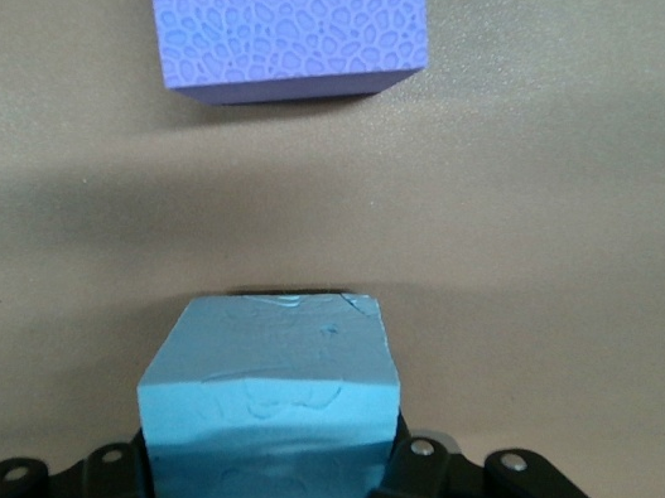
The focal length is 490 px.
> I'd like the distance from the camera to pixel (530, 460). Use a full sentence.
The z-distance from the camera to pixel (530, 460) is 112 mm.
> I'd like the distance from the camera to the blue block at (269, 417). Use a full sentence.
The z-distance from the camera to the blue block at (269, 417) is 113 mm.
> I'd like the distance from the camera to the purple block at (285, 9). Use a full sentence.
The z-distance from the camera to the purple block at (285, 9) is 96 mm.
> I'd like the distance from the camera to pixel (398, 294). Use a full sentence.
The z-distance from the camera to pixel (398, 294) is 177 mm.
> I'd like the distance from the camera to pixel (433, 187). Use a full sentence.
The z-distance from the camera to pixel (433, 187) is 169 mm.
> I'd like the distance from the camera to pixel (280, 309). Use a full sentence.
The z-distance from the camera to pixel (280, 309) is 153 mm.
